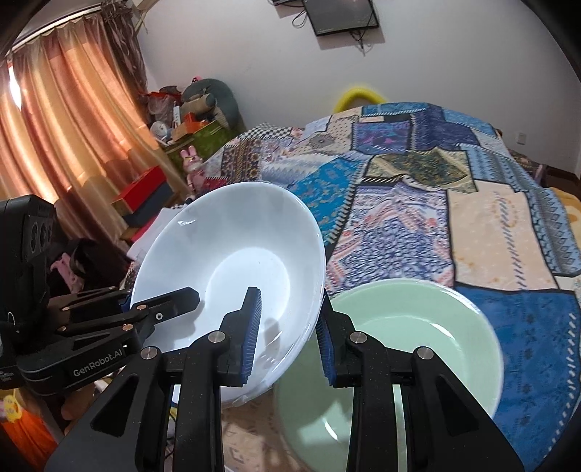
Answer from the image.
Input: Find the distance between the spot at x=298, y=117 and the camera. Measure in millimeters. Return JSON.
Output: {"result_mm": 1459}
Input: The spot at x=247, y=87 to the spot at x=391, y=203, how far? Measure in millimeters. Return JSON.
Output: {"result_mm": 1589}
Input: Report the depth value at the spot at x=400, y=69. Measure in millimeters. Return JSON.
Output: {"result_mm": 933}
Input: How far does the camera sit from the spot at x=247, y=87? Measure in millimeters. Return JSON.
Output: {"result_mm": 1378}
